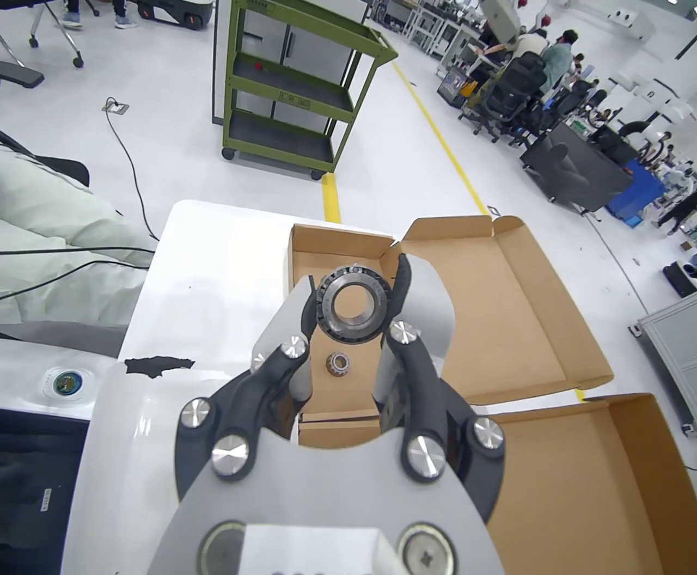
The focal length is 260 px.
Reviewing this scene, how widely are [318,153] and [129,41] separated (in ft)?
6.224

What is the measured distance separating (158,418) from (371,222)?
1358 mm

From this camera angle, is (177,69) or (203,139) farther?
(177,69)

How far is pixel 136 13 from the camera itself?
210.9 cm

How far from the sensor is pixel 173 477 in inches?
11.25

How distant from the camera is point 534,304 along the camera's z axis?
0.449 m

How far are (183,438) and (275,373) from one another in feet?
0.092

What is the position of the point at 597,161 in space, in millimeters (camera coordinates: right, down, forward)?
(2501, -1120, 2310)

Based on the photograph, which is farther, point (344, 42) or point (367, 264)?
point (344, 42)

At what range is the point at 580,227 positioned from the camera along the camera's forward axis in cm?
273.2

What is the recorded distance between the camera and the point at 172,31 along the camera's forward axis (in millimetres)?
2114

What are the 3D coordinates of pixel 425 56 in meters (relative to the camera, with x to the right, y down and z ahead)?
(1.418, -3.701, 4.147)

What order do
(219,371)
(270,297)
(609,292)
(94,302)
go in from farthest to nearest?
(609,292) → (94,302) → (270,297) → (219,371)

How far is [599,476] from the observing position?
0.859 feet

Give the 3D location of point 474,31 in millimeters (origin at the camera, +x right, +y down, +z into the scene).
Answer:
(1747, -3200, 3127)

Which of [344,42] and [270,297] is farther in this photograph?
[344,42]

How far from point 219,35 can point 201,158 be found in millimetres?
622

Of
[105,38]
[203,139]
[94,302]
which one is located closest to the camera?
[94,302]

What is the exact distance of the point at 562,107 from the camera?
2.740 meters

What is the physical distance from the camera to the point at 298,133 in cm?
155.3

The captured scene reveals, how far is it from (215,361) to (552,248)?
9.300 feet

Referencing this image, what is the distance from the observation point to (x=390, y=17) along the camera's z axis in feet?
13.352

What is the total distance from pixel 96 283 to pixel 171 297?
0.249 metres
